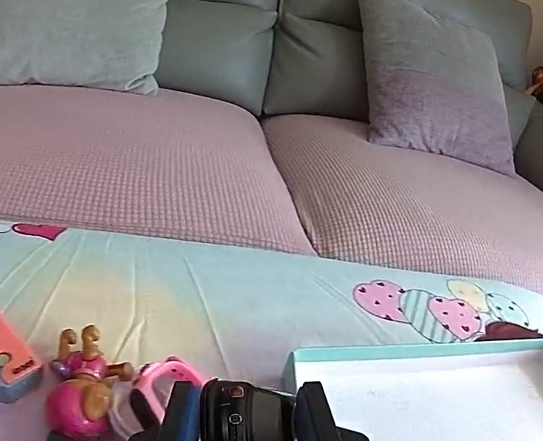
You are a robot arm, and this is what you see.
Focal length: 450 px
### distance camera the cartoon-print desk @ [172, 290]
0.357 m.

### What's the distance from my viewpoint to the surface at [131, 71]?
0.767 m.

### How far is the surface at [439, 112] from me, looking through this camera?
0.879 m.

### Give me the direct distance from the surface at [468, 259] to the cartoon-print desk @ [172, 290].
0.408 m.

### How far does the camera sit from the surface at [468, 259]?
0.569 m.

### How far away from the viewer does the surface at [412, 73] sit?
0.872 m.

